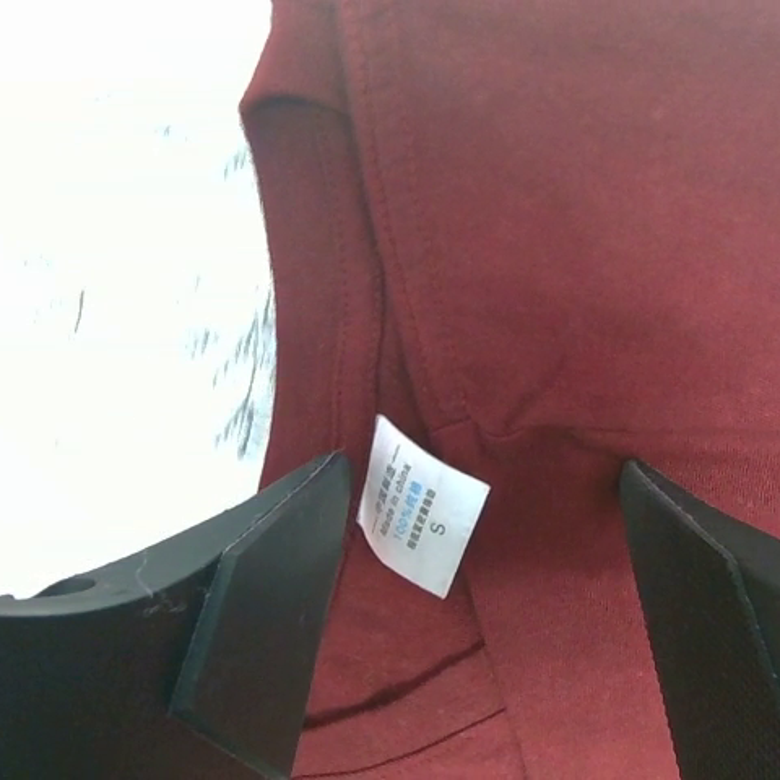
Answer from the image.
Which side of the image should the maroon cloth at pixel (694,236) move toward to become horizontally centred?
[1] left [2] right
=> 1
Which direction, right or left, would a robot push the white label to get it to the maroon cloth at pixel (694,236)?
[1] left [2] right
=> 2
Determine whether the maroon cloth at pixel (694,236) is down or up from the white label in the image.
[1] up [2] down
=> 1
